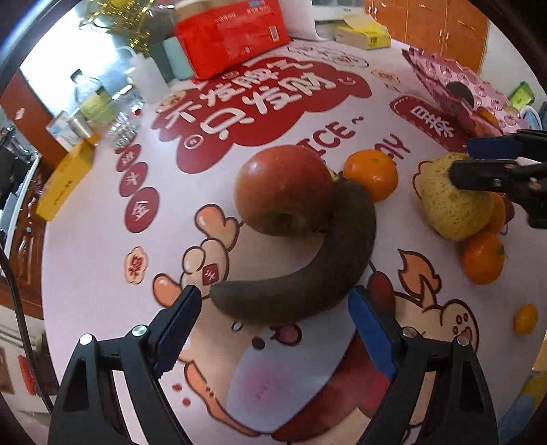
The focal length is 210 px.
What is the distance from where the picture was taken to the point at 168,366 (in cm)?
6.5

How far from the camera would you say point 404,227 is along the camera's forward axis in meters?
0.15

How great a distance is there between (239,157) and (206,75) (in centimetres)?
27.0

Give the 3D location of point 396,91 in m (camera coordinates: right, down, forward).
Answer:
(0.195, -0.220, 0.232)

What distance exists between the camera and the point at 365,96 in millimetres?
230

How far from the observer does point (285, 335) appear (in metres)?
0.13

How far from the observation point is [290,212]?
120 millimetres

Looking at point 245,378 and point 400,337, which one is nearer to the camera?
point 400,337

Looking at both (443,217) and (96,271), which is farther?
(96,271)

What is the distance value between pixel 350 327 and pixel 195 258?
0.432 ft

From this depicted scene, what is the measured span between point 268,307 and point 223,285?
0.04 m

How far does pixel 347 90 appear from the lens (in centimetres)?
24.1

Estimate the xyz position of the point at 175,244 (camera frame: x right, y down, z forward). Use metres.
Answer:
(-0.087, 0.011, 0.177)

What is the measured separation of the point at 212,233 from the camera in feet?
0.57

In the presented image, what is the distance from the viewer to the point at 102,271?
18.1 cm

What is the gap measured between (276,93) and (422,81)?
21.4cm

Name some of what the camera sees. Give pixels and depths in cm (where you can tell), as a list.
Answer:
- tiny kumquat [526,319]
- red apple [283,191]: 11.2 cm
- blackened banana [307,274]: 12.1 cm

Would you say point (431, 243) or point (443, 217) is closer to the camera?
point (443, 217)
